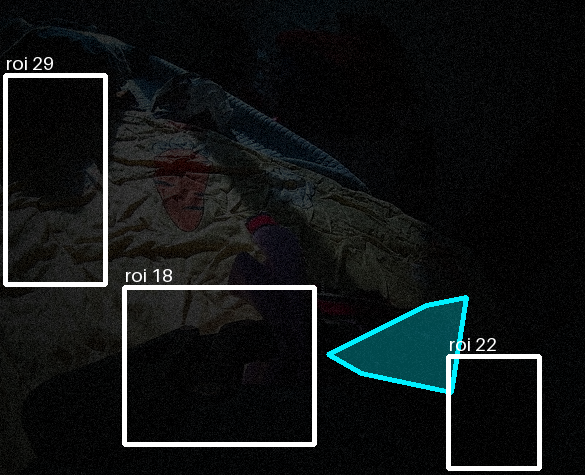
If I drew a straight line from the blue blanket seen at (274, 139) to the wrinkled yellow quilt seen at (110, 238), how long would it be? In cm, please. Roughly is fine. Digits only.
44
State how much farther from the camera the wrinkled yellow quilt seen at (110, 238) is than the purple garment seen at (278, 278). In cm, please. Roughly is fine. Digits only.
11
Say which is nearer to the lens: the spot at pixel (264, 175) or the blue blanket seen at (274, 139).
spot at pixel (264, 175)
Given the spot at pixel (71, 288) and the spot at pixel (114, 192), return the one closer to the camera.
spot at pixel (71, 288)
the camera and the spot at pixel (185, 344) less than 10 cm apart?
Yes
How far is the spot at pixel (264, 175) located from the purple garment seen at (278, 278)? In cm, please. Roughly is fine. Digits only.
34
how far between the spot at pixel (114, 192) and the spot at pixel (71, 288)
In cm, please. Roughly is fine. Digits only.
14
